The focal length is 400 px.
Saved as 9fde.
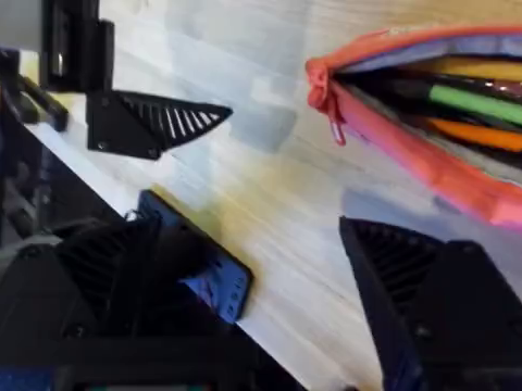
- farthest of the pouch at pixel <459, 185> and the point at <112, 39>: point at <112, 39>
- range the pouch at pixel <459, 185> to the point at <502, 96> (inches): 2.6
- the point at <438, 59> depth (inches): 9.6
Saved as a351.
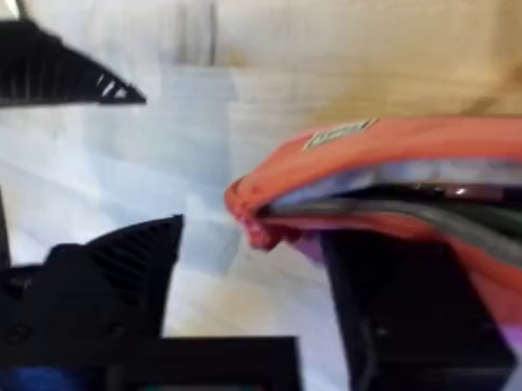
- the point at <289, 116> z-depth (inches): 10.7
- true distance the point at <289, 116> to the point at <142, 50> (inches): 6.4
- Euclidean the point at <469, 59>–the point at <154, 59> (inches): 9.6
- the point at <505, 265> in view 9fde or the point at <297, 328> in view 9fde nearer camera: point at <505, 265> in view 9fde
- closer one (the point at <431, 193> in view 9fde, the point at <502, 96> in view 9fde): point at <502, 96> in view 9fde
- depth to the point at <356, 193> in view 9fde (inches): 13.1
